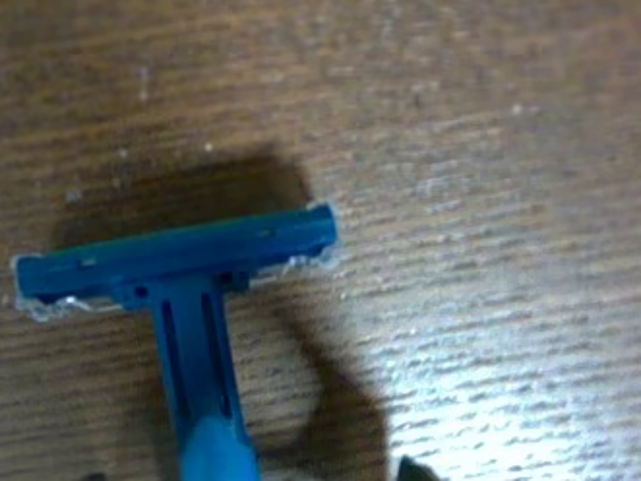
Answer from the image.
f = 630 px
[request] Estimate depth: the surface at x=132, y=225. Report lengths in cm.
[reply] around 9 cm
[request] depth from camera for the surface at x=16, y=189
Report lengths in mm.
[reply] around 82 mm
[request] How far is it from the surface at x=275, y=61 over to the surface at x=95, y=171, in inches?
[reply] around 1 in
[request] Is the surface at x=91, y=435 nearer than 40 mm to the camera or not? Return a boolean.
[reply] false
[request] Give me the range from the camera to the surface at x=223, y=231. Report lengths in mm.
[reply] around 80 mm
